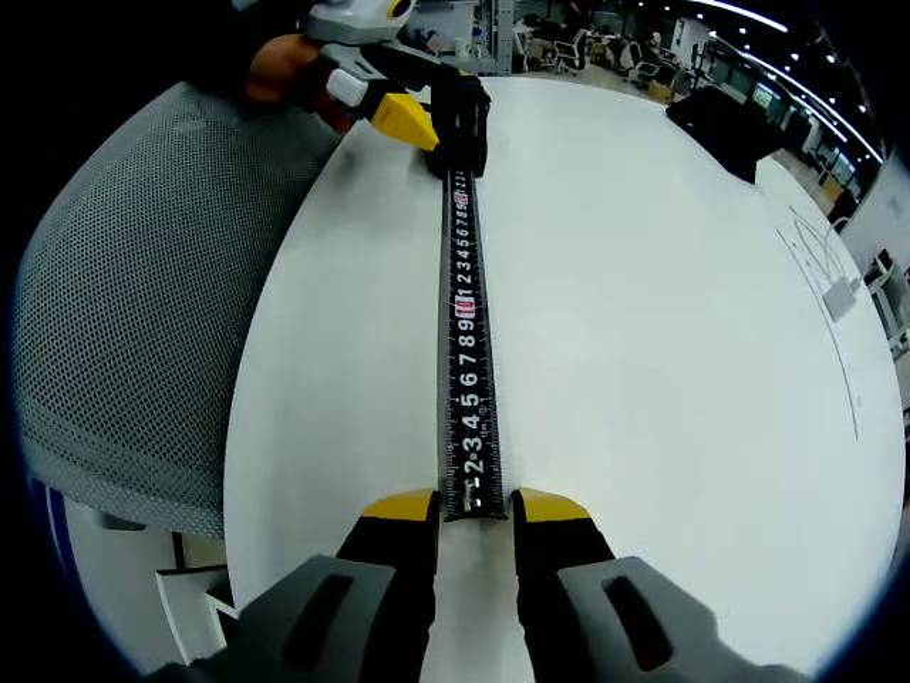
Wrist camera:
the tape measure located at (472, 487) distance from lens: 11.8 cm
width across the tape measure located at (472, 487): 2.3 cm
